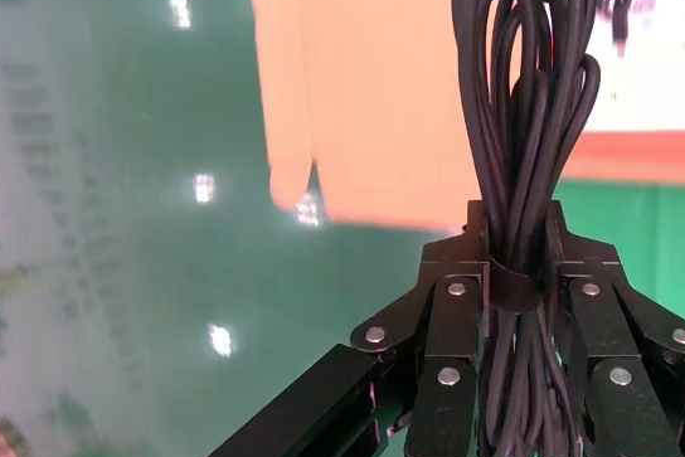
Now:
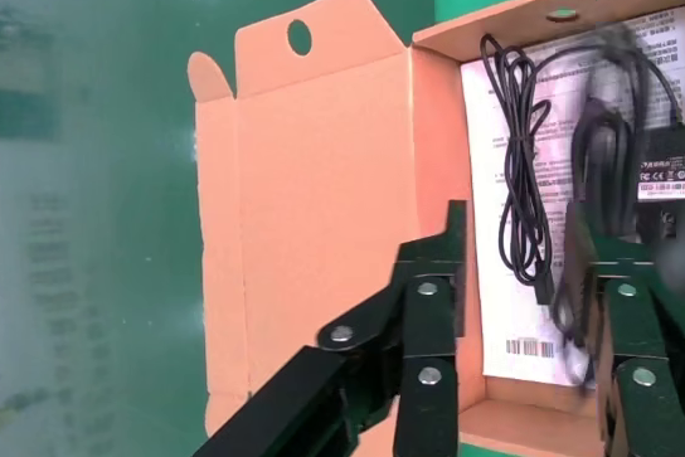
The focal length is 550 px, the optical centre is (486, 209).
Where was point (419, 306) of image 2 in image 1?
on the gripper
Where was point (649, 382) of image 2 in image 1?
on the gripper
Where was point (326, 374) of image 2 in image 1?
on the gripper
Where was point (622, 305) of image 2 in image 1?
on the gripper
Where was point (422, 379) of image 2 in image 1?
on the gripper
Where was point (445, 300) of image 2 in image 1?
on the gripper
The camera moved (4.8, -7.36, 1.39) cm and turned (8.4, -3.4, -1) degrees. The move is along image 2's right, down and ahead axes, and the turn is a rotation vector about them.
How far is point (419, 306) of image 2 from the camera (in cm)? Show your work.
In image 1: it moves with the camera, so can't triangulate
Depth ≈ 11.5 cm
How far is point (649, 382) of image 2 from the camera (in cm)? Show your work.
In image 1: it moves with the camera, so can't triangulate
Depth ≈ 9.4 cm
